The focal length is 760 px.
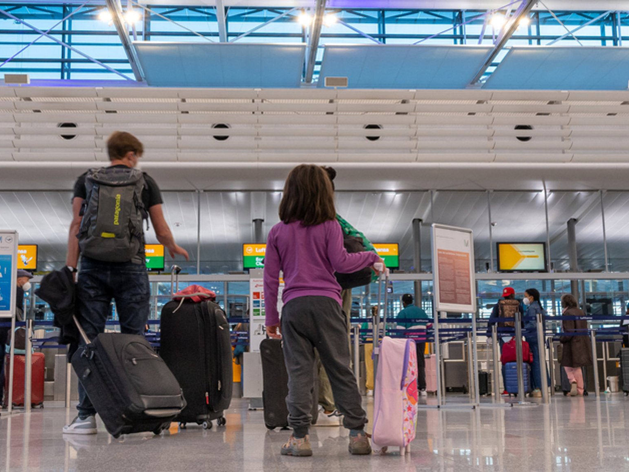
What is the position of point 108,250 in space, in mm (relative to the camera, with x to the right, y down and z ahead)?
(-1073, 74, 3966)

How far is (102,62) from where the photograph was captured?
1991cm

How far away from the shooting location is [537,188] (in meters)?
13.8

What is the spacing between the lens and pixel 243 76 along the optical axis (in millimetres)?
16907

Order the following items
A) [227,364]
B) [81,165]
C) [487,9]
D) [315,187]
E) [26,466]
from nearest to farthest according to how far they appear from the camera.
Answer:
[26,466] < [315,187] < [227,364] < [81,165] < [487,9]

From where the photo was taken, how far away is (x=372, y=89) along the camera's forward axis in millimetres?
14230

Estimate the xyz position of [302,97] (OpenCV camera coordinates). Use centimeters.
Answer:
(-21, -236, 1301)

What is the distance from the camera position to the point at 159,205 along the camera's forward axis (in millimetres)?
4312

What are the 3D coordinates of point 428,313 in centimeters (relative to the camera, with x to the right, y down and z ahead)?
(196, 133, 1319)

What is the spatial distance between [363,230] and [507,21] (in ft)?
16.2

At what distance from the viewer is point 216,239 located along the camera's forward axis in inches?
535

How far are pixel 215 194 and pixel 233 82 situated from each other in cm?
482

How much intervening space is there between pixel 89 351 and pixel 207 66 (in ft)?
43.8

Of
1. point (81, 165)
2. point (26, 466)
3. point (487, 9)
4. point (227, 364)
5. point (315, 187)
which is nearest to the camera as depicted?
point (26, 466)

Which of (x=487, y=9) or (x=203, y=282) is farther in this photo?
(x=487, y=9)

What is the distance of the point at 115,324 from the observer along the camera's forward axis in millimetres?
10535

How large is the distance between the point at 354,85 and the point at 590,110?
621cm

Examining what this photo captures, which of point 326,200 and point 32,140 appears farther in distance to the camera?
point 32,140

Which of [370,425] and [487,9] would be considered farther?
[487,9]

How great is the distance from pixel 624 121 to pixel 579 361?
4.81 metres

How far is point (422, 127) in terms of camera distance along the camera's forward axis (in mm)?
13074

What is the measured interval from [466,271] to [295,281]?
14.0 feet

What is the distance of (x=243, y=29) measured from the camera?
19.4m
